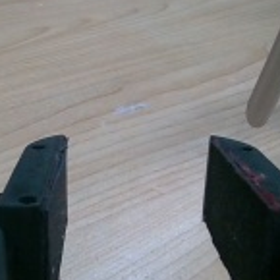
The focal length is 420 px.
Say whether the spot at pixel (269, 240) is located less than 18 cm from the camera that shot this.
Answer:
Yes
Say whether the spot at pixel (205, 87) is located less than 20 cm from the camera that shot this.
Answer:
No
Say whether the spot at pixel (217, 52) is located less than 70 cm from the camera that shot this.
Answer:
Yes
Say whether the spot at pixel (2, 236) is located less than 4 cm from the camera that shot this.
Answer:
No
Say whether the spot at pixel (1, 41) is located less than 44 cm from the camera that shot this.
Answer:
Yes
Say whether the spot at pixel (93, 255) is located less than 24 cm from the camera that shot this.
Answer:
Yes
